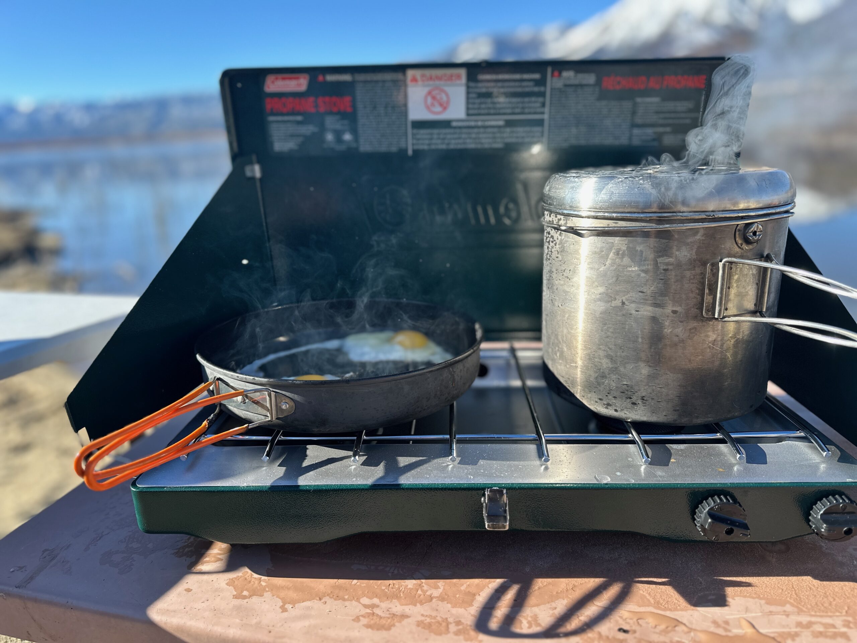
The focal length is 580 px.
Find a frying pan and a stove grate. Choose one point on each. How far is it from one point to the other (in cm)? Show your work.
Frying pan: at (304, 395), depth ≈ 36.6 cm
Stove grate: at (543, 440), depth ≈ 38.4 cm
Offset across the image ≈ 15.8 cm
Depth offset = 38.4 - 36.6 = 1.8 cm
Distance = √(offset across the image² + depth offset²) = √(15.8² + 1.8²) = 15.9 cm
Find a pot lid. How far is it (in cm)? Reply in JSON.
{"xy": [668, 191], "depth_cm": 34.8}
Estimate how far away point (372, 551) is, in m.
0.388
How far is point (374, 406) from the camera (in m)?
0.374
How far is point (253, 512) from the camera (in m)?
0.355
